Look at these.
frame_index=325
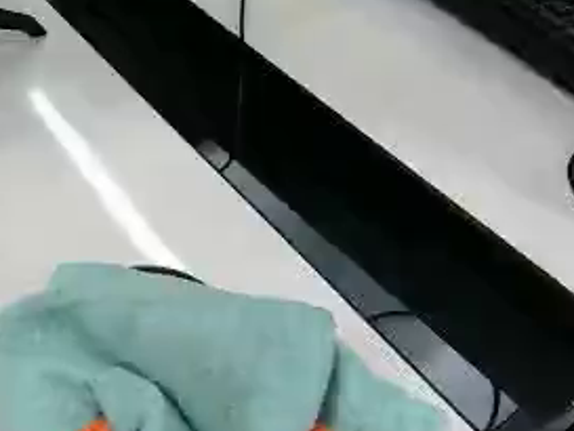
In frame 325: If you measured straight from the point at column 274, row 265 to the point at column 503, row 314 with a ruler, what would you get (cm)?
approximately 13.3 cm
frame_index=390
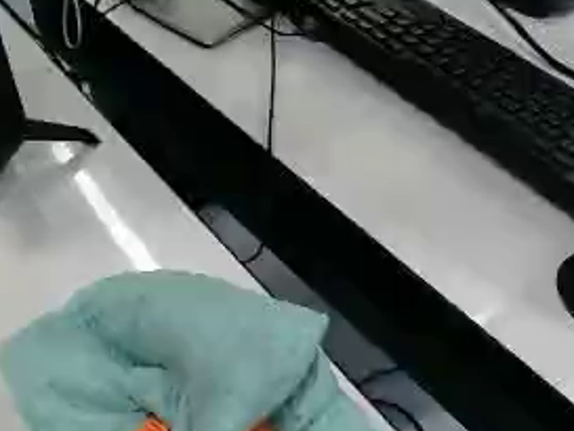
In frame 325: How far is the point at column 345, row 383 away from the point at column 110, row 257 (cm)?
approximately 14.0 cm
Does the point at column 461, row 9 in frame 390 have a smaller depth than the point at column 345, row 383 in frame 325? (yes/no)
no
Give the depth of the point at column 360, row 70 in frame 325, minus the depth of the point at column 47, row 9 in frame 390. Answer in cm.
-28.5 cm
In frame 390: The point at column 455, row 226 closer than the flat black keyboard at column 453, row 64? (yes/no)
yes
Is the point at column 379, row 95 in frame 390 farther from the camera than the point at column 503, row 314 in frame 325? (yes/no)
yes
